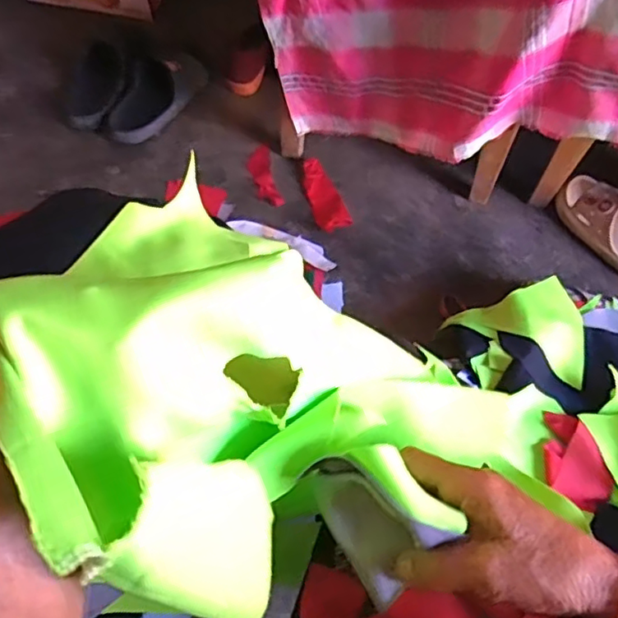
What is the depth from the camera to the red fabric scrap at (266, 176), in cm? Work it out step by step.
Edge pixels: (259, 145), (276, 206)
Real size across the view ≈ 11.4 cm
Size in the image = √((276 - 259)² + (206 - 145)²) = 63 px
Focal length ≈ 600 px
Distance from the camera = focal length · real size / size in the image = 600 · 11.4 / 63 = 108.6 cm
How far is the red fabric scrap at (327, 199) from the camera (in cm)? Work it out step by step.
Edge pixels: (305, 159), (338, 228)
Real size across the view ≈ 13.6 cm
Size in the image = √((338 - 305)² + (228 - 159)²) = 76 px
Distance from the camera = focal length · real size / size in the image = 600 · 13.6 / 76 = 107.4 cm
